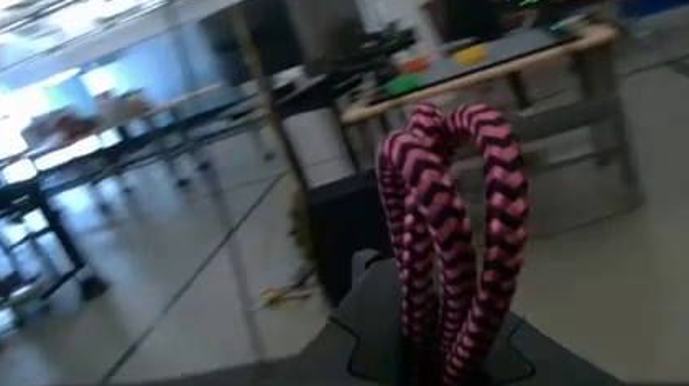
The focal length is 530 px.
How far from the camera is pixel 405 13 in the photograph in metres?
3.881

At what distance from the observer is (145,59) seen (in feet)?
15.021

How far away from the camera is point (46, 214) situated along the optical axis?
3822 mm

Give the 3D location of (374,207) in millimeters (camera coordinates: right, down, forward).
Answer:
(128, 63, 2247)

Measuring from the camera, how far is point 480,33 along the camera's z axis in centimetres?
313.0

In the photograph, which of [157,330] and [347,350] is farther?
[157,330]

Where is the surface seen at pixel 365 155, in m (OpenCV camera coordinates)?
(0.124, -0.212, 3.002)

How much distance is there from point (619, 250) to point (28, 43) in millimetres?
4754

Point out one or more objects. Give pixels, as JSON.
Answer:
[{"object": "maroon cable", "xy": [451, 225]}]

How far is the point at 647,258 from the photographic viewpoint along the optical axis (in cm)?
212.4

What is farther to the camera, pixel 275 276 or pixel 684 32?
pixel 684 32

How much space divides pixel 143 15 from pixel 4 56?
4.128 ft

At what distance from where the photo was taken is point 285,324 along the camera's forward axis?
8.508 feet

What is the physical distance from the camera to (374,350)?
6.6 cm

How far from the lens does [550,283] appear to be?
223.2cm

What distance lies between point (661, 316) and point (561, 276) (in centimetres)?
47.6

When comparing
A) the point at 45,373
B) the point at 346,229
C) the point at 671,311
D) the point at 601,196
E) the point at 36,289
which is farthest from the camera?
the point at 36,289

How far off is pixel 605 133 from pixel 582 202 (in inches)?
15.55
